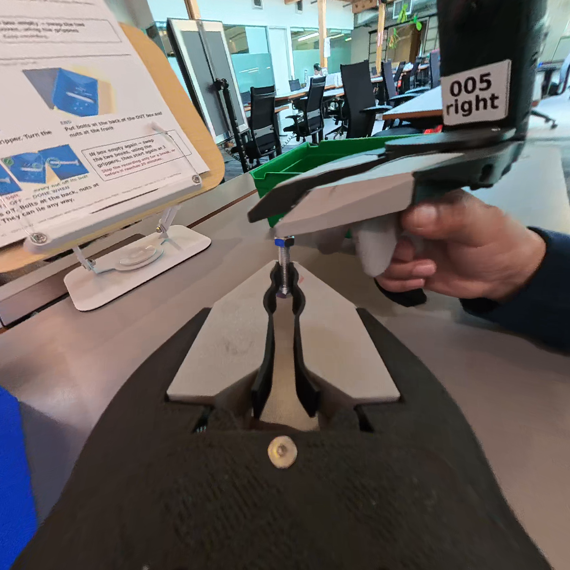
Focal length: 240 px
excess range of the green bin at 308,160 relative to the grey table at 139,333:
238 mm
depth reading for point 23,465:
186 mm
the white stand at 178,244 depth (from camera):
452 mm
